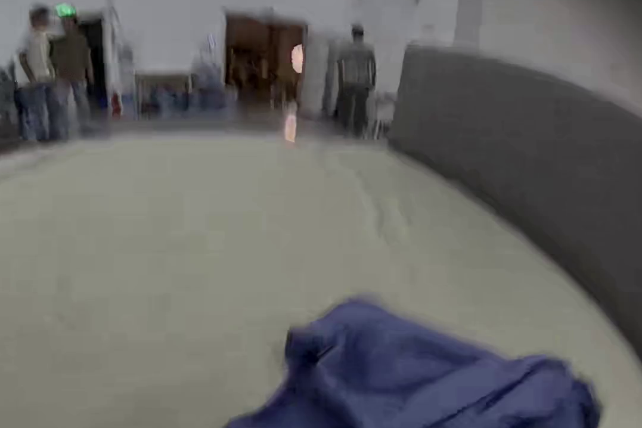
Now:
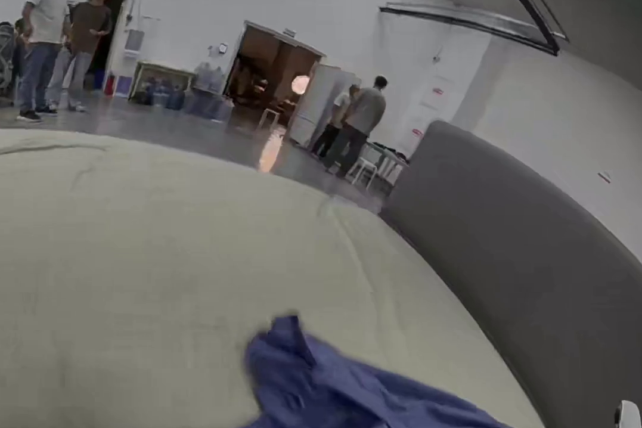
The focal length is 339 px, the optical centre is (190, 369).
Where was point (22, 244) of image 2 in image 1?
[26, 221]
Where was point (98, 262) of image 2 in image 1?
[92, 219]
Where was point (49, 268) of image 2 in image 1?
[48, 232]
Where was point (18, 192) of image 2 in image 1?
[23, 189]
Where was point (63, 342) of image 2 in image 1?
[56, 277]
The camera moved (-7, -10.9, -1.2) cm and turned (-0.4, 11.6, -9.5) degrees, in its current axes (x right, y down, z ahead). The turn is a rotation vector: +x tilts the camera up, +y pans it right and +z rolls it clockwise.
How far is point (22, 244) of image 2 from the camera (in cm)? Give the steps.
Same point in image 1: (26, 221)
Lens distortion: too large to triangulate
Estimated depth: about 42.0 cm
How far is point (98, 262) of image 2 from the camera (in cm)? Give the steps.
Same point in image 1: (92, 219)
Lens distortion: too large to triangulate
Estimated depth: about 43.4 cm
